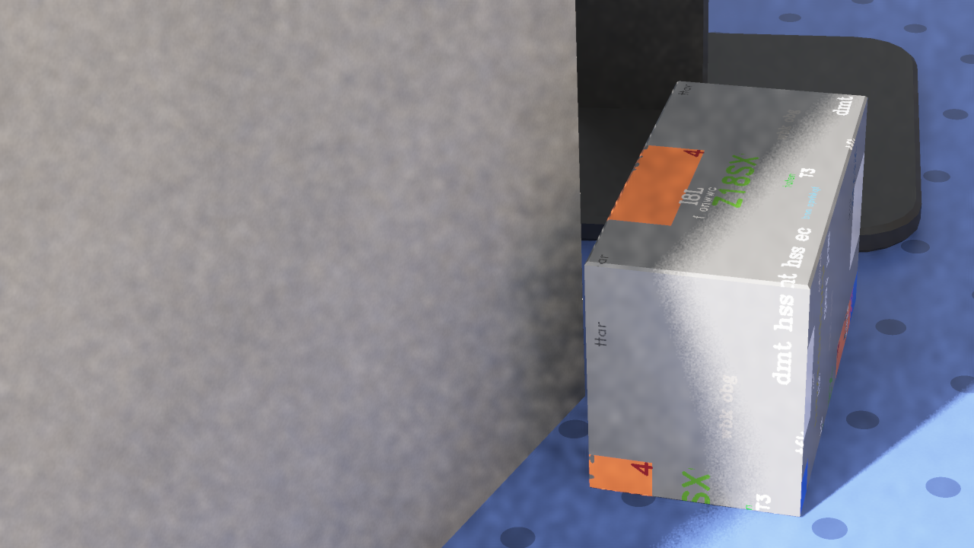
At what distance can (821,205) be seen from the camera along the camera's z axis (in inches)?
20.90

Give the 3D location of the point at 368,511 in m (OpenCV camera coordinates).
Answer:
(-0.030, 0.061, 0.487)

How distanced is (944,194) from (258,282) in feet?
1.143

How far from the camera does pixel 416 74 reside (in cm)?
45.9

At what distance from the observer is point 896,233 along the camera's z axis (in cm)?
65.6

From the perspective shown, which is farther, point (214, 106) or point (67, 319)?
point (214, 106)

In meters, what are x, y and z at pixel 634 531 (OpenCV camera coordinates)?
(0.041, 0.072, 0.529)

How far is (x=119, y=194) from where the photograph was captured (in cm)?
37.2

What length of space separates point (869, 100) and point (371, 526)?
33.4cm

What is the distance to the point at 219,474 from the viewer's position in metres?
0.424

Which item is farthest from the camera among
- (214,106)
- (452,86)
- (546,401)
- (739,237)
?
(546,401)

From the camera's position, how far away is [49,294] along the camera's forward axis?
36.1 centimetres

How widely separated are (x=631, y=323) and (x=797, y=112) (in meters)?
0.109

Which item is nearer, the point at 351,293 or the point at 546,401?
the point at 351,293

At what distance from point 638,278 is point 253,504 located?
0.127 meters

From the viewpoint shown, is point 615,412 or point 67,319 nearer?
point 67,319

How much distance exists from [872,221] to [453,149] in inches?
8.82

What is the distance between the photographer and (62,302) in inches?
14.37

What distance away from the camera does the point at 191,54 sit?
382 mm

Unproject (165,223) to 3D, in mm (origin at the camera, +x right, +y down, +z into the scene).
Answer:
(-66, -10, 387)

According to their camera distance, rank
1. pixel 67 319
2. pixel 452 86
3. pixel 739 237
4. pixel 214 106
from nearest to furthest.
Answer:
pixel 67 319
pixel 214 106
pixel 452 86
pixel 739 237

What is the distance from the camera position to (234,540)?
436 millimetres

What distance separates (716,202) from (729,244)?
2.5 centimetres
